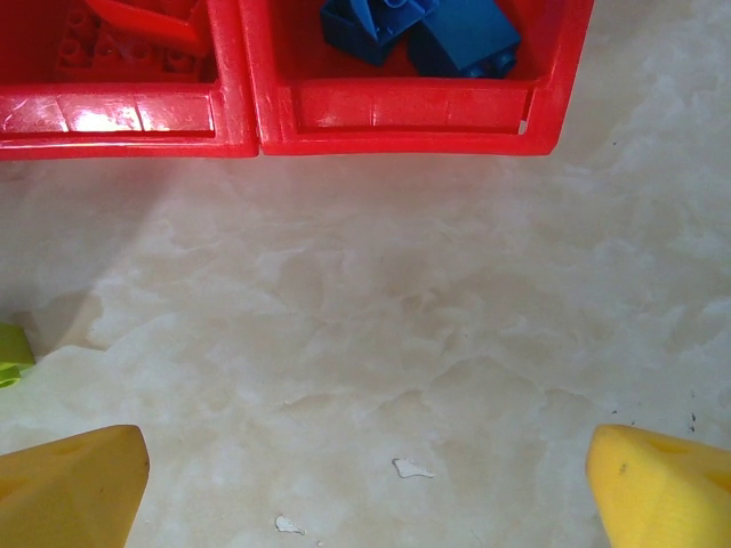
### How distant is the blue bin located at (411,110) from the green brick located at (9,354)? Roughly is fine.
roughly 19 cm

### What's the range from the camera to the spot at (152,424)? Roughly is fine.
The camera is 18 cm from the spot at (152,424).

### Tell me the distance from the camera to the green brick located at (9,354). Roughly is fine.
Around 18 cm.

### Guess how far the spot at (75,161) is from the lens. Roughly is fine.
Looks like 21 cm.

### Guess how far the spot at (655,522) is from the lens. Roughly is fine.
Estimated at 7 cm.

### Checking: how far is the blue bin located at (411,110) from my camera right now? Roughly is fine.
About 17 cm.

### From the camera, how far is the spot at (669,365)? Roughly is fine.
19 cm.

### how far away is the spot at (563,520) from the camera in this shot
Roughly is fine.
Depth: 17 cm.

